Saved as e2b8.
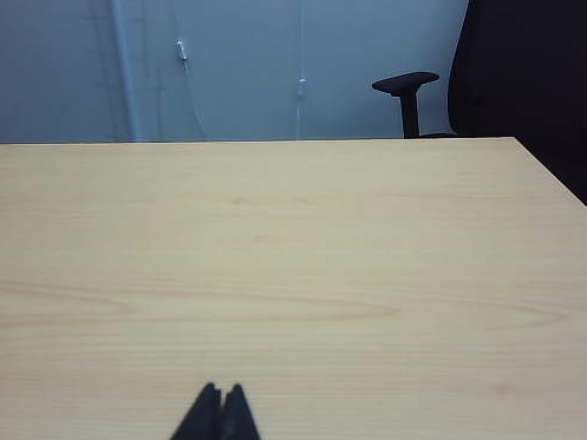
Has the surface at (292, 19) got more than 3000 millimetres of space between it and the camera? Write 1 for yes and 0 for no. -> 0
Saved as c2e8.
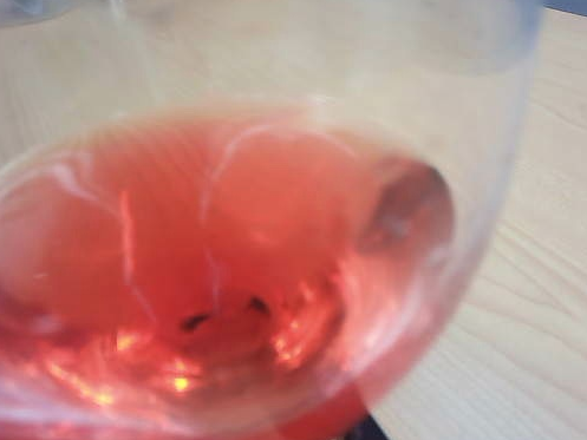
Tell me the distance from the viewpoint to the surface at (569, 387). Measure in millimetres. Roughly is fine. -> 206 millimetres
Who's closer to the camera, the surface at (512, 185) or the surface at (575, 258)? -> the surface at (575, 258)
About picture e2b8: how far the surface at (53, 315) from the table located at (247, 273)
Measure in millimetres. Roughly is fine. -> 149 millimetres
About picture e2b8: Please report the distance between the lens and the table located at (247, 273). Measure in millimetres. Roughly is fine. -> 442 millimetres
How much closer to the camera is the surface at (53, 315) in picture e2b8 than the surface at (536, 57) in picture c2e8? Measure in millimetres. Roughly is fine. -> 77 millimetres
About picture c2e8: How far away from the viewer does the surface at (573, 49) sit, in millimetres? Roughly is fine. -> 486 millimetres
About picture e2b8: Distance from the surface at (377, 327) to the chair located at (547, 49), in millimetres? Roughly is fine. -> 1345 millimetres
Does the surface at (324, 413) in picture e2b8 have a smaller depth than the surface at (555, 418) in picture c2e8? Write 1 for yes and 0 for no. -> 0
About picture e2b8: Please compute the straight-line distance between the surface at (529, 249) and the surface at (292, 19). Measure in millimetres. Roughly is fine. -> 1474 millimetres
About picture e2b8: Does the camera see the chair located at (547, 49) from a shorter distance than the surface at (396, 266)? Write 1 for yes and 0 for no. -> 0
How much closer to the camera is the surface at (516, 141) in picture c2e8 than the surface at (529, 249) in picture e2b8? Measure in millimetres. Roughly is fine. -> 108 millimetres
